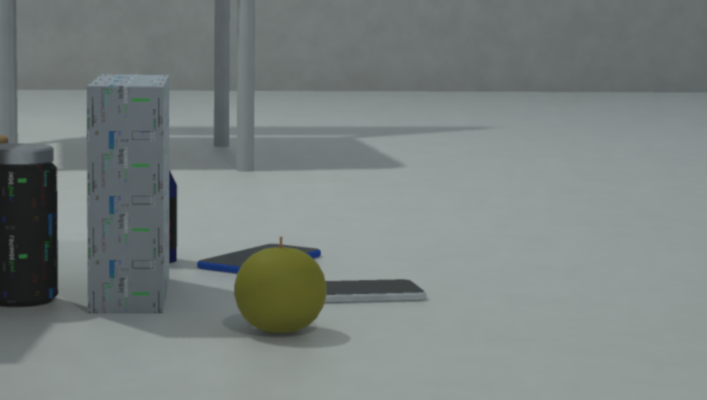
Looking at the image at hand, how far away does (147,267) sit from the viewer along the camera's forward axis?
4.885ft

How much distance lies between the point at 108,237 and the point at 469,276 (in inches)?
16.40

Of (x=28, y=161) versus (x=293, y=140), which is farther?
(x=293, y=140)

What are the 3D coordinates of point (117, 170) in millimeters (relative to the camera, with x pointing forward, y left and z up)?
(1475, 213, 27)

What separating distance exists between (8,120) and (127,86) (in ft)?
3.65

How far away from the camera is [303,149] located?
295.1 centimetres

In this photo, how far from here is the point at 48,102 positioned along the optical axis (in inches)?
154.63

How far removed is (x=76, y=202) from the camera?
2213mm

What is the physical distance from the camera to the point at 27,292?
1.51 metres

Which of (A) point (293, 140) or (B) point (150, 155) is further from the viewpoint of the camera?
(A) point (293, 140)

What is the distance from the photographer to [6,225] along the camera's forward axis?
4.913 feet

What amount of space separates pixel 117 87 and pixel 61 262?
0.35 metres

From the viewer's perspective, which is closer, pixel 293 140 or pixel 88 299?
pixel 88 299

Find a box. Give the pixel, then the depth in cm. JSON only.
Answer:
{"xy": [127, 193], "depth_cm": 147.8}

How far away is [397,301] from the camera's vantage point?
1.57 meters

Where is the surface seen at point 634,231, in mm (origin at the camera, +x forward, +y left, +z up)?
(2040, -352, -39)

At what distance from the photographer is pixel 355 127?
339.8 centimetres

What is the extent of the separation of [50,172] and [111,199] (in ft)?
0.24
